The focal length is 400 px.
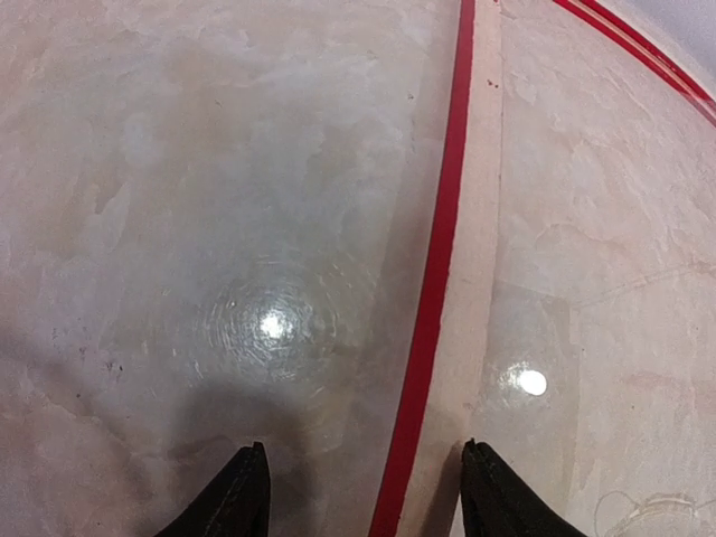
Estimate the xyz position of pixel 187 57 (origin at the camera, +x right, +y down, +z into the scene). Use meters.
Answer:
(-0.070, -0.087, 0.136)

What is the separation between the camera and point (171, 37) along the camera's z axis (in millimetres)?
137

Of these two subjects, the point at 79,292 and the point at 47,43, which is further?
the point at 47,43

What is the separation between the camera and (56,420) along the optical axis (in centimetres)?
8.9

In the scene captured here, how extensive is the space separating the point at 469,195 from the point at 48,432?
16.8 centimetres

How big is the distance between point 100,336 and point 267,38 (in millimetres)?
134

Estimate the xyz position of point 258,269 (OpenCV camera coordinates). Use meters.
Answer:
(-0.031, 0.000, 0.119)

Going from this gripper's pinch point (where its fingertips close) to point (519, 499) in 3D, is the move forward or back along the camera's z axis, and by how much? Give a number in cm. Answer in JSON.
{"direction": "back", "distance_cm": 3.1}

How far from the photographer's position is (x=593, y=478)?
125mm

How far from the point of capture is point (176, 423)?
99 millimetres

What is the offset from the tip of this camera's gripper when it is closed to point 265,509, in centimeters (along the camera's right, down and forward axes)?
(-2.6, 1.2, -0.5)

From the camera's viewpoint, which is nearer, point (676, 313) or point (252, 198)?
point (252, 198)

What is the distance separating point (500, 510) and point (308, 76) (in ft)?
0.51

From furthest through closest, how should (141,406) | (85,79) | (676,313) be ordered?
(676,313), (85,79), (141,406)

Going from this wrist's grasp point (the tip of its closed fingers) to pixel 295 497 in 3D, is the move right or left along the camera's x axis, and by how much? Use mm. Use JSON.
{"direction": "left", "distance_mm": 20}

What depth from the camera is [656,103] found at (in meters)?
0.23

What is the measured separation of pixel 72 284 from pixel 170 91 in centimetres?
8.0

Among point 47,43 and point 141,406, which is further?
point 47,43

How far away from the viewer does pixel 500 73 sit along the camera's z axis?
0.18m

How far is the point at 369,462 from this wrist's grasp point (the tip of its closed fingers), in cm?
1.7

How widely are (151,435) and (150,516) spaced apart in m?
0.03

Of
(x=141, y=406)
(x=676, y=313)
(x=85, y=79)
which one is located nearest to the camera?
(x=141, y=406)

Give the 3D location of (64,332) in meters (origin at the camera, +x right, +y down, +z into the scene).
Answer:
(-0.091, 0.020, 0.097)

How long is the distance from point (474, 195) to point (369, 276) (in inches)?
2.19

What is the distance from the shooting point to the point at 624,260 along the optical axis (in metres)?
0.16

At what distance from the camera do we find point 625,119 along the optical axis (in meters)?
0.20

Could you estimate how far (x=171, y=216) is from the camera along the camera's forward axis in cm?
11.6
